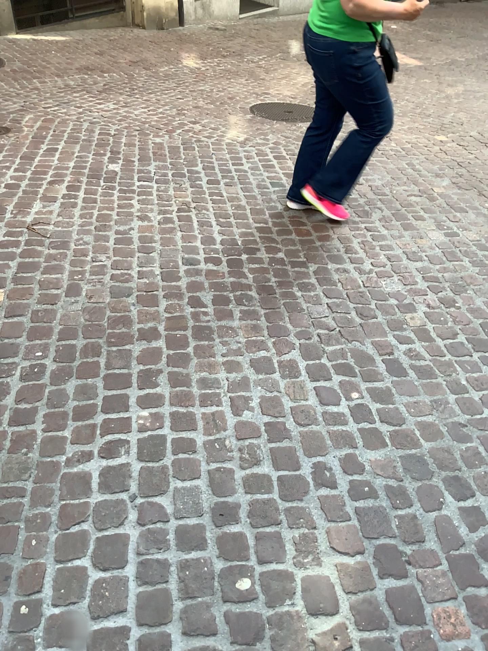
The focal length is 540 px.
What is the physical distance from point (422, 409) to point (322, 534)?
2.18 feet

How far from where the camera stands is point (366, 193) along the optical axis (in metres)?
3.48

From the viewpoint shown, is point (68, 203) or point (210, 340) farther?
point (68, 203)

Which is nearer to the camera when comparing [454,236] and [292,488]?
[292,488]

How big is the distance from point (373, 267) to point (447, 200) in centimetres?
112

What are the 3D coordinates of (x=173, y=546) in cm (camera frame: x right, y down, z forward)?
(-20, 61, 148)

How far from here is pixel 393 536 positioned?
5.10 ft

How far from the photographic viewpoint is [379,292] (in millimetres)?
2543

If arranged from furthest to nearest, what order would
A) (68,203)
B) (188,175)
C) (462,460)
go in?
(188,175) > (68,203) > (462,460)

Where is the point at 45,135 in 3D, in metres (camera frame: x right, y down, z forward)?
(-1.43, -1.35, 3.87)

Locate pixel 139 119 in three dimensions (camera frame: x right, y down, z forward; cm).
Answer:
(-85, -165, 436)

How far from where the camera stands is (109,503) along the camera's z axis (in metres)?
1.58

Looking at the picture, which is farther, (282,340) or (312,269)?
(312,269)

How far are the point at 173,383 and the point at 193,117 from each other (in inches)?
127

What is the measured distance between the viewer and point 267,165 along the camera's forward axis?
372 cm

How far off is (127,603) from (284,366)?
39.8 inches

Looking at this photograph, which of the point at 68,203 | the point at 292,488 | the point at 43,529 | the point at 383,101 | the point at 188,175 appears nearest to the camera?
the point at 43,529

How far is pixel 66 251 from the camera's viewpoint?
257 cm

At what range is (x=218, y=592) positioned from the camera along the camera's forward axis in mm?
1397

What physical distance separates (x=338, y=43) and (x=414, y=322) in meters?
1.29

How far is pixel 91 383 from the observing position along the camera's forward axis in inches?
76.1

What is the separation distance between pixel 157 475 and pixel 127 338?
0.66 m

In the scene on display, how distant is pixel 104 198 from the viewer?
10.0ft
